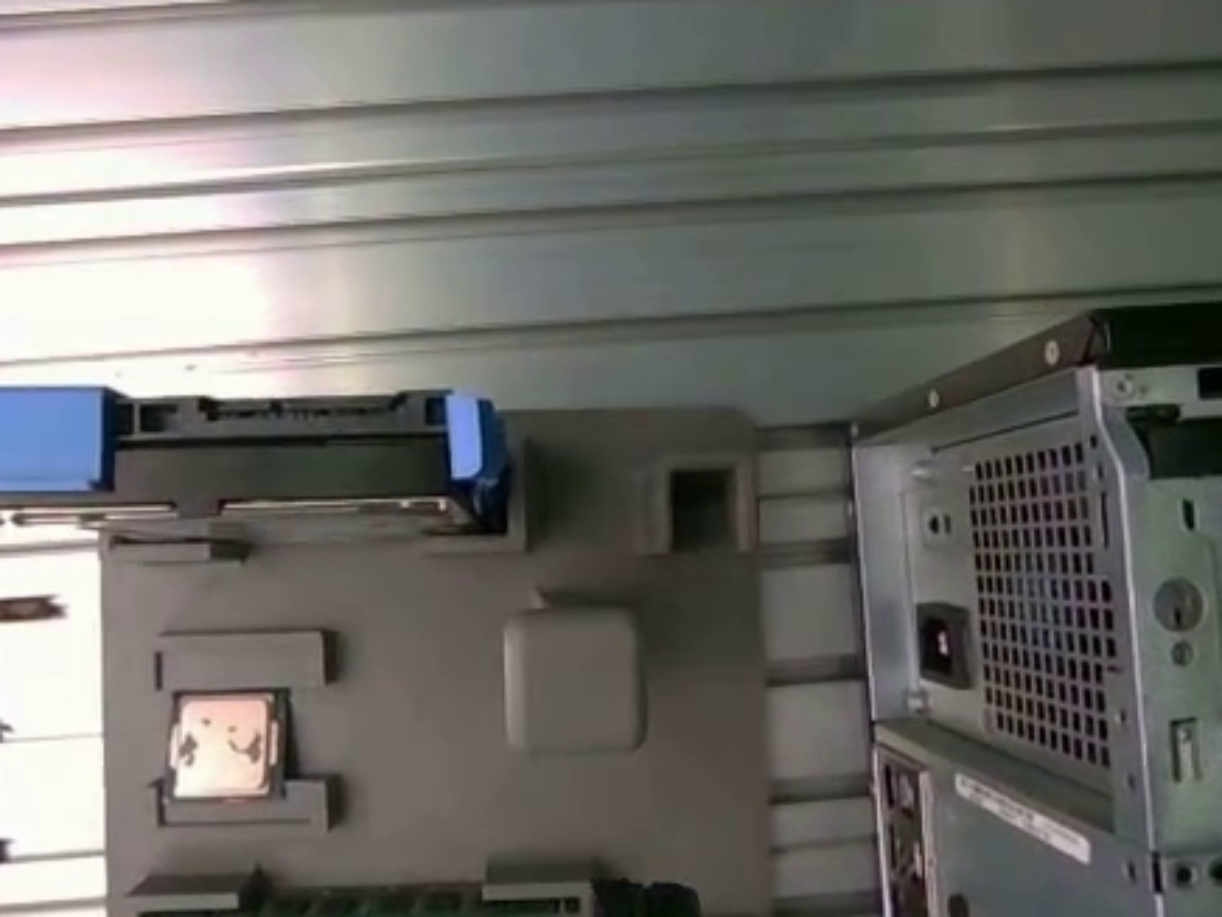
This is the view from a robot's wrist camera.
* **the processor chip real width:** 3.5 cm
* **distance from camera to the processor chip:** 35.4 cm
